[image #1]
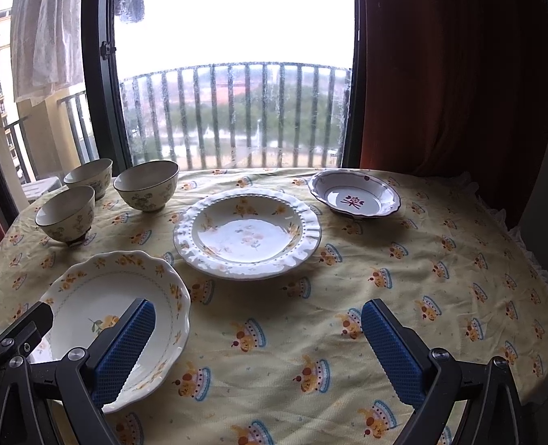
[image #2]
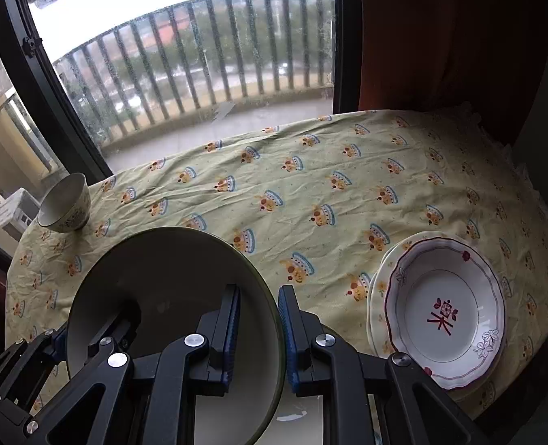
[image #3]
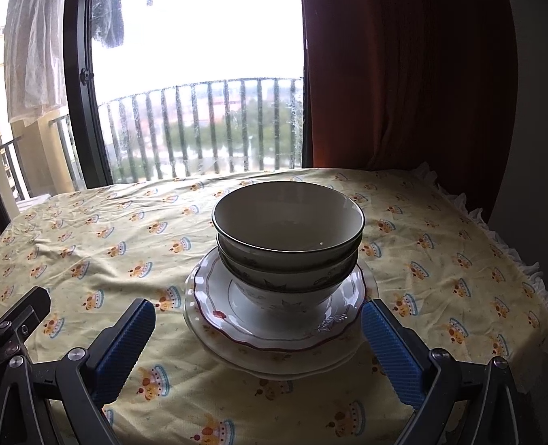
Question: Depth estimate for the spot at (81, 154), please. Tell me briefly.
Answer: The spot at (81, 154) sits 655 millimetres from the camera.

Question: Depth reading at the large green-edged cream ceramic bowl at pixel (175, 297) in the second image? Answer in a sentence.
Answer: The distance from the camera to the large green-edged cream ceramic bowl at pixel (175, 297) in the second image is 134 millimetres.

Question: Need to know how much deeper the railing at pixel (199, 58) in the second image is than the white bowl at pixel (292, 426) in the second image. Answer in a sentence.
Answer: The difference in camera distance, the railing at pixel (199, 58) in the second image minus the white bowl at pixel (292, 426) in the second image, is 291 millimetres.

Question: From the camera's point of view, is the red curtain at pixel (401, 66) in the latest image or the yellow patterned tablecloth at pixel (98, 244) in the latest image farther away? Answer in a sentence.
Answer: Out of the yellow patterned tablecloth at pixel (98, 244) in the latest image and the red curtain at pixel (401, 66) in the latest image, the one further from the camera is the red curtain.

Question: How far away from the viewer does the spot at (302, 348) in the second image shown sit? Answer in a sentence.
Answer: The spot at (302, 348) in the second image shown sits 75 millimetres from the camera.

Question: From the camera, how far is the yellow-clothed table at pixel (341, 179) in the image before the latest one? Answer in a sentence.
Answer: The yellow-clothed table at pixel (341, 179) in the image before the latest one has a depth from the camera of 390 millimetres.

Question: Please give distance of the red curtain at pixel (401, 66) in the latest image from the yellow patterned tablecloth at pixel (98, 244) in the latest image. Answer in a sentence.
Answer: The vector from the red curtain at pixel (401, 66) in the latest image to the yellow patterned tablecloth at pixel (98, 244) in the latest image has a length of 758 millimetres.

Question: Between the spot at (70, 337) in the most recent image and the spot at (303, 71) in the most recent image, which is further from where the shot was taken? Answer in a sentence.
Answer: Between the spot at (70, 337) in the most recent image and the spot at (303, 71) in the most recent image, the one that lies farther from the camera is the spot at (303, 71) in the most recent image.

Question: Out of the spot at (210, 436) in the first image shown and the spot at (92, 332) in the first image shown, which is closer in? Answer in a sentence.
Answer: For the spot at (210, 436) in the first image shown versus the spot at (92, 332) in the first image shown, closer to the camera is the spot at (210, 436) in the first image shown.

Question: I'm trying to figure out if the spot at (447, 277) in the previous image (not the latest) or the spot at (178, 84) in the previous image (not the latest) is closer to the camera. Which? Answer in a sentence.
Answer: When the spot at (447, 277) in the previous image (not the latest) and the spot at (178, 84) in the previous image (not the latest) are compared by distance to the camera, the closer is the spot at (447, 277) in the previous image (not the latest).

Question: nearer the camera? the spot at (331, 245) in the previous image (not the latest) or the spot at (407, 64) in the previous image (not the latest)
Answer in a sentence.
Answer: In the depth comparison of the spot at (331, 245) in the previous image (not the latest) and the spot at (407, 64) in the previous image (not the latest), the closer one is the spot at (331, 245) in the previous image (not the latest).

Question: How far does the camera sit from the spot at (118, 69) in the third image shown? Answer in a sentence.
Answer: Measured from the camera, the spot at (118, 69) in the third image shown is 599 millimetres away.

